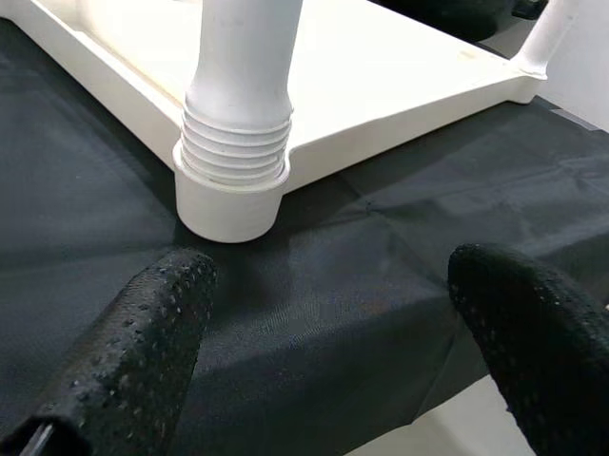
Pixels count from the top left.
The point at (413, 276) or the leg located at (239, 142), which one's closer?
The leg located at (239, 142)

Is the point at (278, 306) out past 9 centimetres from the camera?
Yes

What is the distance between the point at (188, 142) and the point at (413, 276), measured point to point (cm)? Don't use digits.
Thirteen centimetres

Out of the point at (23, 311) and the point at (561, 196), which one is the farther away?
The point at (561, 196)

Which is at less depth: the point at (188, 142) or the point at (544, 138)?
The point at (188, 142)

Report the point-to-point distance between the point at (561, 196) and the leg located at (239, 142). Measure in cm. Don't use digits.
Twenty-eight centimetres

